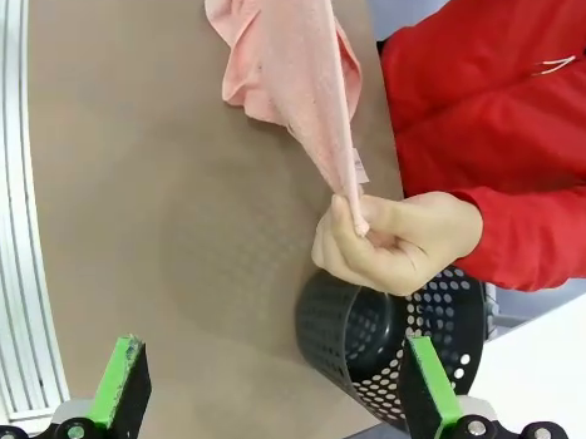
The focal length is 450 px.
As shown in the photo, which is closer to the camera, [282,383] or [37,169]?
[37,169]

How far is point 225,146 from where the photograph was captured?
26.28 inches

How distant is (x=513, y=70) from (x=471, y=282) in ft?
1.00

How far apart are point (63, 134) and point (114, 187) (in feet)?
0.35

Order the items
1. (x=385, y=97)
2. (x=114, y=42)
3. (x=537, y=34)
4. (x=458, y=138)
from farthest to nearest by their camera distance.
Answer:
1. (x=385, y=97)
2. (x=458, y=138)
3. (x=114, y=42)
4. (x=537, y=34)

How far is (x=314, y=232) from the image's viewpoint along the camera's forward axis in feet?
2.36

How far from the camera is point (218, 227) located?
0.66 m

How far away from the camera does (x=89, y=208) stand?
579 millimetres

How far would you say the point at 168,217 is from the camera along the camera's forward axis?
0.63m

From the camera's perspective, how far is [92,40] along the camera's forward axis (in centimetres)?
59.0

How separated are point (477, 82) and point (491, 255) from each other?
13.68 inches

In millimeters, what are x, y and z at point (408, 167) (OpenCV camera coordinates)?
(208, -94, 798)

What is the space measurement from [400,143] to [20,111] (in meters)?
0.68

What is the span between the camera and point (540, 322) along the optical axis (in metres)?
0.98

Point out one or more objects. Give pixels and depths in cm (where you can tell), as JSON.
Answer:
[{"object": "basket", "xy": [382, 335], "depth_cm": 75.8}, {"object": "towel", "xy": [306, 84]}]

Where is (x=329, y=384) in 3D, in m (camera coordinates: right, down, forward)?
(0.063, 0.272, 0.717)

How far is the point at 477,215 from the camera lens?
1.187ft

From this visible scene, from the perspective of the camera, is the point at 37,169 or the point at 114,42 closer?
the point at 37,169
